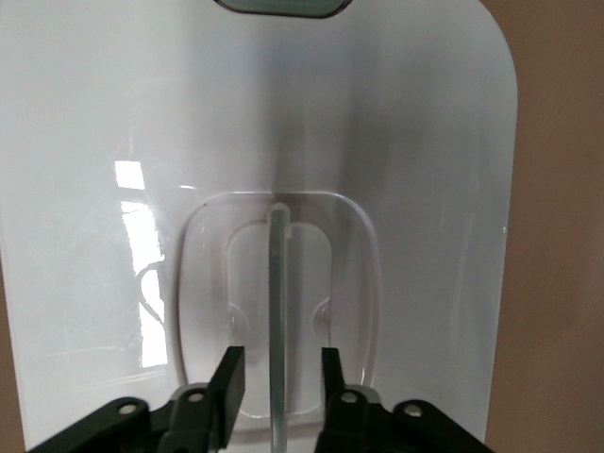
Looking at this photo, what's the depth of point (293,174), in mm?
181
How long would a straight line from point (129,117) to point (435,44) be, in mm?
151
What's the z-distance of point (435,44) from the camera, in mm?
180
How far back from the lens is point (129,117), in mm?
164
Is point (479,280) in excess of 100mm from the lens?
yep
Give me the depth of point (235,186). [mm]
174
